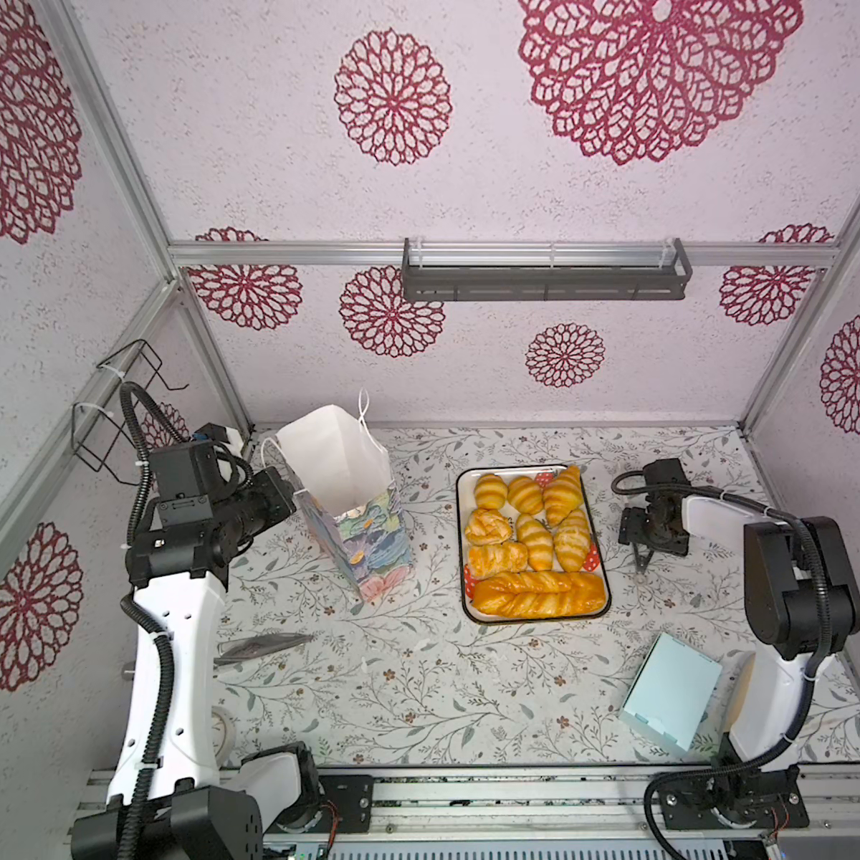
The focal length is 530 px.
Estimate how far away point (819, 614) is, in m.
0.489
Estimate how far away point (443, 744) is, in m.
0.813
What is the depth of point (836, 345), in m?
1.001
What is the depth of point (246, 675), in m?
0.881
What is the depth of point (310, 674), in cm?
88.1
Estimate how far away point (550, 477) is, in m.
1.128
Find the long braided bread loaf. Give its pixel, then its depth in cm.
(509, 594), 92.6 cm
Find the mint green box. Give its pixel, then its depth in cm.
(673, 681), 83.8 cm
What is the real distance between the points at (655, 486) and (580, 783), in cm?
46.5
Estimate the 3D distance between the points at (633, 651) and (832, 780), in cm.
32.4
